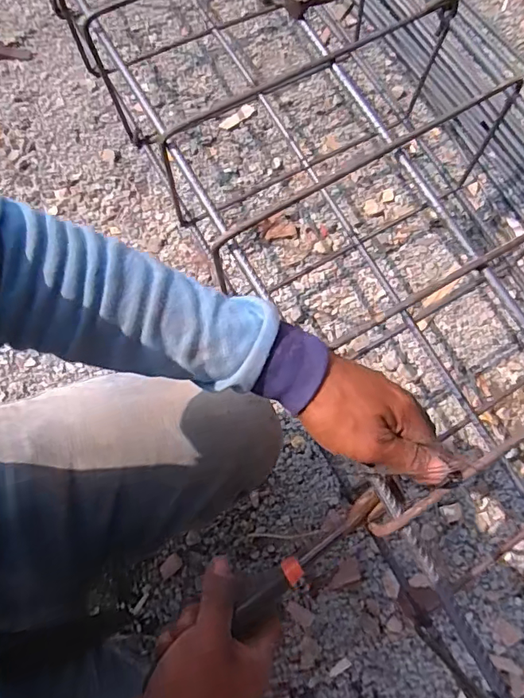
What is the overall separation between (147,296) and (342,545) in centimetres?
56.4

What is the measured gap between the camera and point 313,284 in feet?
2.663

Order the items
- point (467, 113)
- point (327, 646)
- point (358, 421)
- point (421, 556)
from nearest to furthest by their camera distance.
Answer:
point (358, 421) < point (421, 556) < point (327, 646) < point (467, 113)

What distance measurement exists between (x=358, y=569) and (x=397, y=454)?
0.464 m

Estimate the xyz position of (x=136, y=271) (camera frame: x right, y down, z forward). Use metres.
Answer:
(-0.078, -0.050, 0.303)

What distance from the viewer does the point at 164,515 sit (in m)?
0.487

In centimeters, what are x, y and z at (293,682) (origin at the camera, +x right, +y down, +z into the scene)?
(4.3, 43.5, 70.1)

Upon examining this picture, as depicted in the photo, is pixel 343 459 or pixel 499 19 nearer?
pixel 343 459

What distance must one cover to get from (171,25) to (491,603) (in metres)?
1.125

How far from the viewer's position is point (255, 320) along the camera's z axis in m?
0.326

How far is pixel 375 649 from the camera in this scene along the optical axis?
70.8 centimetres

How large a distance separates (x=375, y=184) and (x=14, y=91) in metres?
0.687

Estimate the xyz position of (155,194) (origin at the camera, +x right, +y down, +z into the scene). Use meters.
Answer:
(-0.188, -0.276, 0.843)

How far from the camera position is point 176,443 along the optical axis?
1.601 feet

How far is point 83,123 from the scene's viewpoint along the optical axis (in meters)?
0.864

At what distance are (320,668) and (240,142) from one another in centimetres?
82.5

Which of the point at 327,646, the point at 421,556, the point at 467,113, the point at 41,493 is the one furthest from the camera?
the point at 467,113

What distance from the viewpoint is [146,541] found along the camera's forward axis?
0.490 meters

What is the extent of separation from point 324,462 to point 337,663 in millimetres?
256

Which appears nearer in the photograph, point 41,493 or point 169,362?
point 169,362

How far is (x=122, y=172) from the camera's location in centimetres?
84.3

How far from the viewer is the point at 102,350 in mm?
318

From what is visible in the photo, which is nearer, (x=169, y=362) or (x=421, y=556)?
(x=169, y=362)
